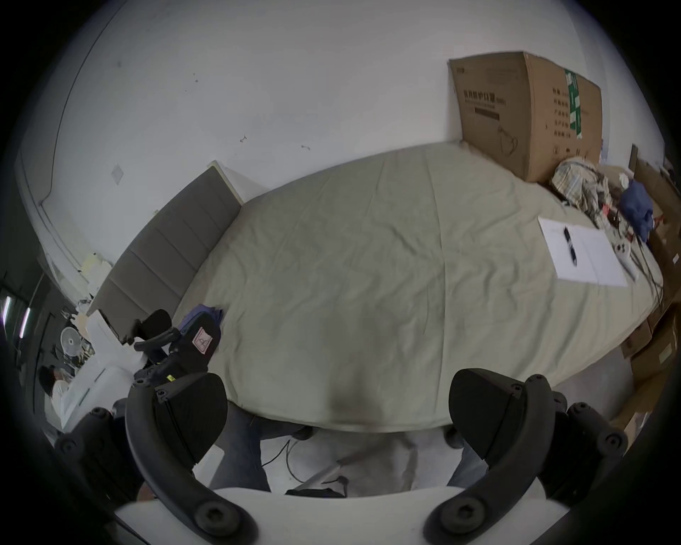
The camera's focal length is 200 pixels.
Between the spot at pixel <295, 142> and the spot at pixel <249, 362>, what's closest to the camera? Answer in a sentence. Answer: Between the spot at pixel <295, 142> and the spot at pixel <249, 362>, the lens is nearest to the spot at pixel <249, 362>.
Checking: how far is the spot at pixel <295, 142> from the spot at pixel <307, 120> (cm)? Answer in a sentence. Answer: The estimated distance from the spot at pixel <307, 120> to the spot at pixel <295, 142> is 15.6 centimetres.
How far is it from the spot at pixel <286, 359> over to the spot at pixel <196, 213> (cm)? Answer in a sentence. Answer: From the spot at pixel <286, 359> to the spot at pixel <196, 213> it is 96.4 centimetres.
